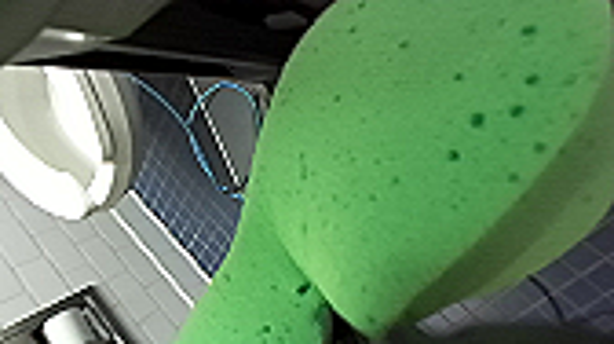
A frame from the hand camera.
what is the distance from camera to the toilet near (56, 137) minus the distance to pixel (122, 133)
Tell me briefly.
0.188 meters behind.
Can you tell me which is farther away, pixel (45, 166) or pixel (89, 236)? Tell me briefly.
The farther one is pixel (89, 236).
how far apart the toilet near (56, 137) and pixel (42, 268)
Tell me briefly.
About 0.379 meters apart.
